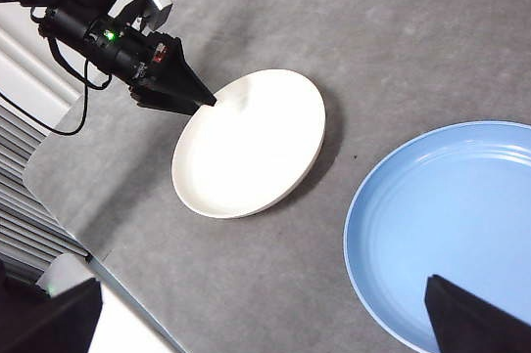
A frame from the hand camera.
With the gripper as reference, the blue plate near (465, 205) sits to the right.
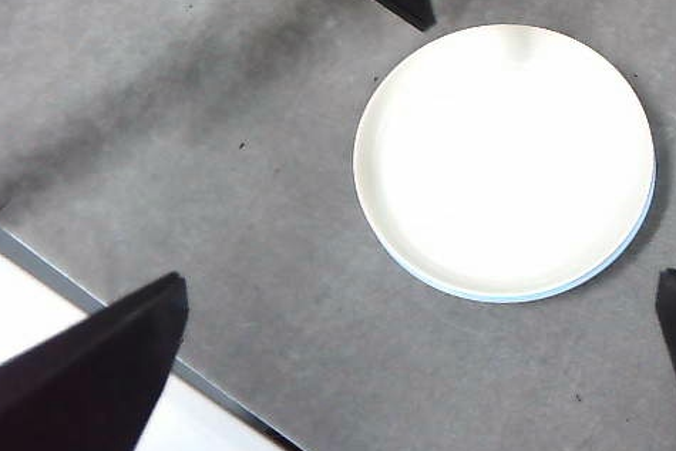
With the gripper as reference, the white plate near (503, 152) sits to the right.
